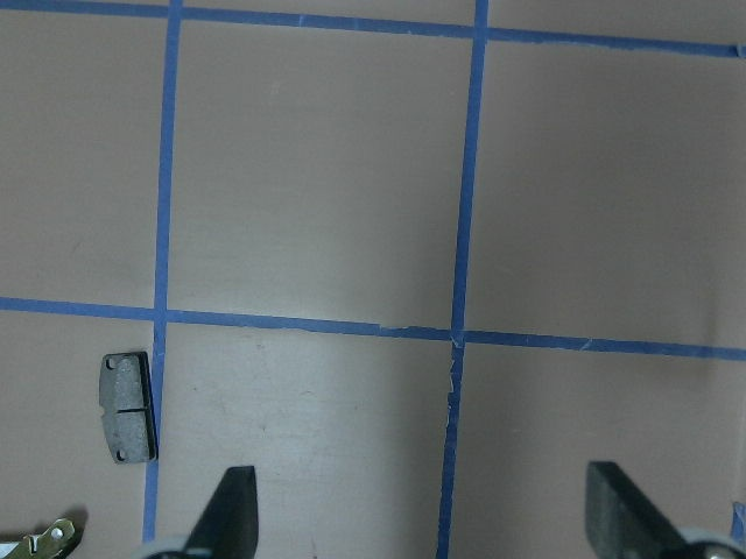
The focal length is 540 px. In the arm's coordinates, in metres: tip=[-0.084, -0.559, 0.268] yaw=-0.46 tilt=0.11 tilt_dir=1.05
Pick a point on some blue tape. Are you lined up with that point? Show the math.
Blue tape: pixel (161, 332)
Going straight down, the gripper lands at: (392, 351)
Gap right in the picture ≈ -0.187 m
Gap up in the picture ≈ 0.019 m
Picture right, in the arm's axes = (cos(yaw), sin(yaw)) = (cos(-0.46), sin(-0.46)) = (0.896, -0.444)
Picture up, in the arm's axes = (-sin(yaw), cos(yaw)) = (0.444, 0.896)
Move = gap right · picture right + gap up · picture up = -0.187 · (0.896, -0.444) + 0.019 · (0.444, 0.896) = (-0.159, 0.100) m
Target = tip + move = (-0.084, -0.559) + (-0.159, 0.100) = (-0.243, -0.459) m
Distance to move = √((-0.159)² + 0.100²) = 0.188 m
Lined up (within 0.02 m)? 0.188 ≥ 0.02, so no
